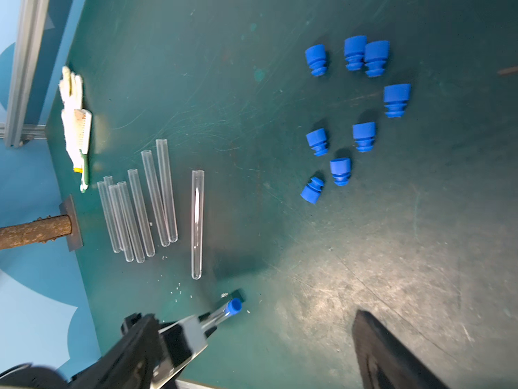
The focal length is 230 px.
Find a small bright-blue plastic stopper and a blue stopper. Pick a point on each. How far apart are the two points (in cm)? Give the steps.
Small bright-blue plastic stopper: pixel (340, 164), depth ~ 19.4 cm
Blue stopper: pixel (377, 50), depth ~ 16.9 cm
Gap across the image ~ 7.6 cm
Depth gap = 19.4 - 16.9 = 2.5 cm
Distance = sqrt(gap across the image**2 + depth gap**2) = sqrt(7.6**2 + 2.5**2) = 8.0 cm
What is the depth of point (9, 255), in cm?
64.2
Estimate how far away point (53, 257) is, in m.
0.70
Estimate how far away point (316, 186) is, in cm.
21.7
